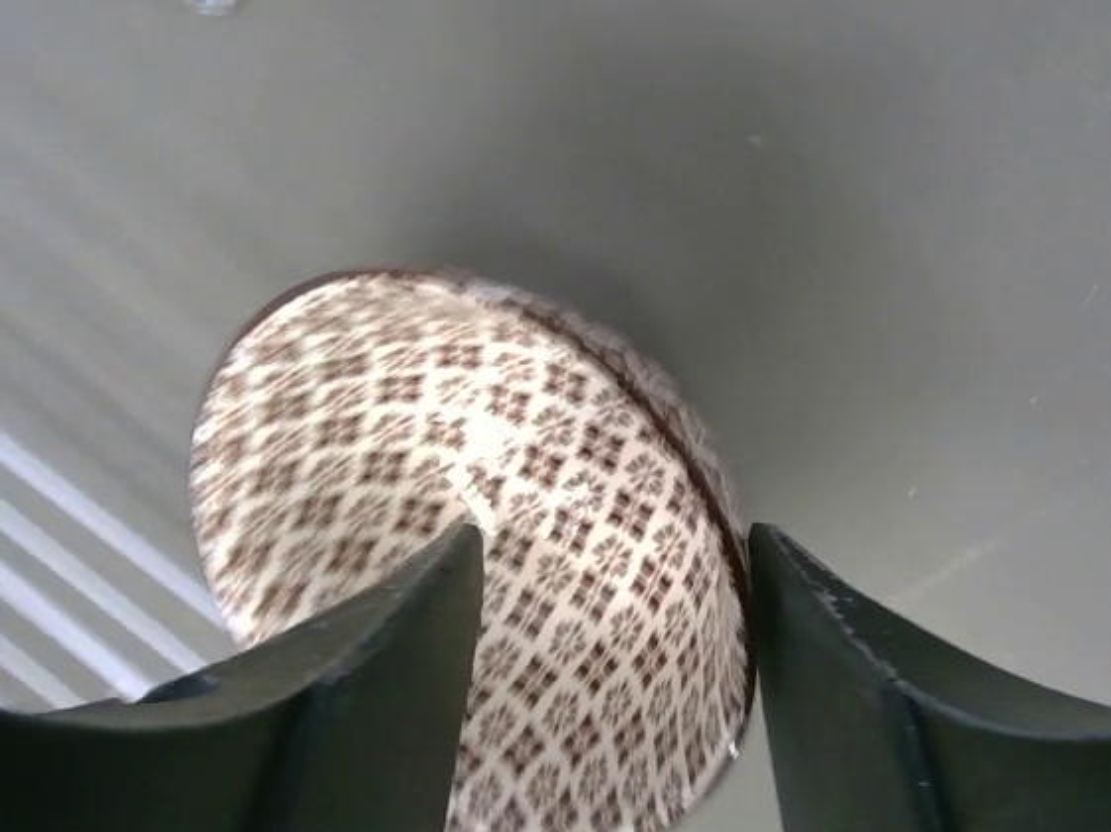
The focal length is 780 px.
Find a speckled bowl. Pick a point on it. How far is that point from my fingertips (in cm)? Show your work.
Where the fingertips would meet: at (614, 540), depth ~ 14.9 cm
Speckled bowl: at (389, 407), depth ~ 17.1 cm
Ahead = object depth - fingertip depth = 17.1 - 14.9 = 2.2 cm
Right of the fingertips ~ -5.0 cm
Down from the fingertips ~ -2.6 cm
Straight-line distance = sqrt(ahead**2 + right**2 + down**2) = sqrt(2.2**2 + (-5.0)**2 + (-2.6)**2) = 6.0 cm
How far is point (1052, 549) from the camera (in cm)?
16.3
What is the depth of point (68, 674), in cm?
29.2
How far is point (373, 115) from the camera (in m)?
0.180
